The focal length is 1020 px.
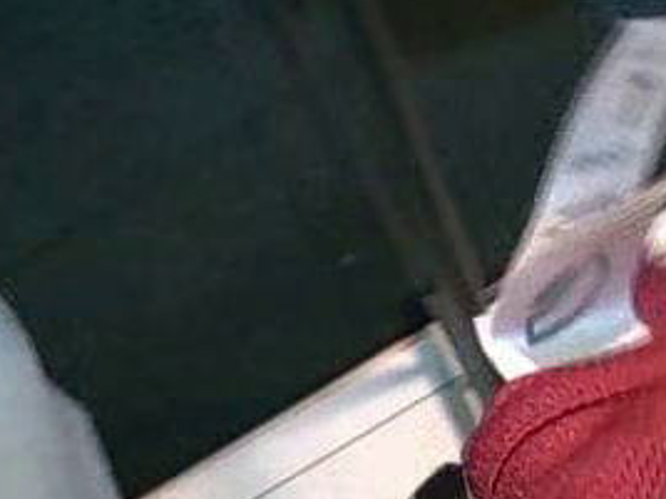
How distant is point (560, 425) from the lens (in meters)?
0.096

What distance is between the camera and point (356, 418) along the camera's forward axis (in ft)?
3.593

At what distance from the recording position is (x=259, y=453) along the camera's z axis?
1119 millimetres

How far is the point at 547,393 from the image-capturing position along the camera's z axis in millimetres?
103

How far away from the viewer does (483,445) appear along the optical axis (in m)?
0.103

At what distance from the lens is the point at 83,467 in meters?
0.838

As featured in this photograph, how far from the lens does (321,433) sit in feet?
3.608
